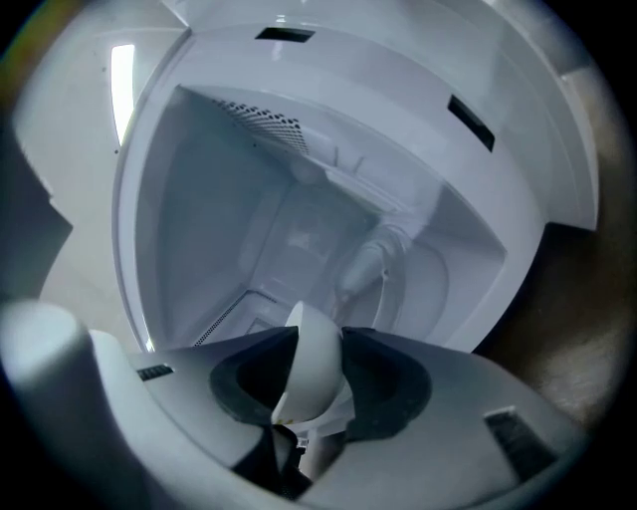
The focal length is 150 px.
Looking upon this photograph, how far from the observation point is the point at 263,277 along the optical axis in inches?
13.57

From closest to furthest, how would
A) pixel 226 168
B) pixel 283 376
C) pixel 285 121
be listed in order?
pixel 285 121 < pixel 283 376 < pixel 226 168

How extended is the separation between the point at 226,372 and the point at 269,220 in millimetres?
272

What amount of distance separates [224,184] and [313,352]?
155mm

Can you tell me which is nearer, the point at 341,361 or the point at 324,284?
the point at 341,361

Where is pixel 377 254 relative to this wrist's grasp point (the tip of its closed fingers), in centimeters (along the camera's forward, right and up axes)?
(5.7, 7.3, 5.1)

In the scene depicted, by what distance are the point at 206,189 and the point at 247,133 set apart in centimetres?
5.4

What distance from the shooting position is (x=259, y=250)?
309mm

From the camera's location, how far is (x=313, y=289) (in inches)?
13.61

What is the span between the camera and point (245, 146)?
10.5cm

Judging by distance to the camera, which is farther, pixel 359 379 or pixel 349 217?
pixel 349 217

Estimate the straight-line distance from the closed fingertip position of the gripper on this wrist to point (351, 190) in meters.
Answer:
0.107

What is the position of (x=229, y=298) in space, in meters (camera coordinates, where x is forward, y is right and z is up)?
(0.262, -0.176, -0.090)

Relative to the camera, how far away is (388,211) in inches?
4.68

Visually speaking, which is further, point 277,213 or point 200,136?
point 277,213

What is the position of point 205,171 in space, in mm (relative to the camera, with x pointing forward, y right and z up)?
(86, -82, 58)

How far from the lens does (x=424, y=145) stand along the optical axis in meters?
0.035

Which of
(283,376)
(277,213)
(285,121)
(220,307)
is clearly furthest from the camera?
(277,213)

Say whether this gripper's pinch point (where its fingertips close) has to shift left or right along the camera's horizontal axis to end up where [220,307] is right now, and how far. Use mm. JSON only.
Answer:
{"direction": "left", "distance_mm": 171}

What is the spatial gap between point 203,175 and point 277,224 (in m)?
0.215

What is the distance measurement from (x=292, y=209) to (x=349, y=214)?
0.377ft

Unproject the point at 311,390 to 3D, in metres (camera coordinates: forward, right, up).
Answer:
(0.073, -0.005, -0.085)

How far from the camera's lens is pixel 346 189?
0.120m

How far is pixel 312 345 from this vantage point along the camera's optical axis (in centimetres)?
9.3

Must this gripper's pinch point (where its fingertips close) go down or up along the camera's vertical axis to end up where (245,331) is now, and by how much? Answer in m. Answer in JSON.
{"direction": "down", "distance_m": 0.104}

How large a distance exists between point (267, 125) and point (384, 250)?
0.148 metres

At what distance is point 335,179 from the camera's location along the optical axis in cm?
10.9
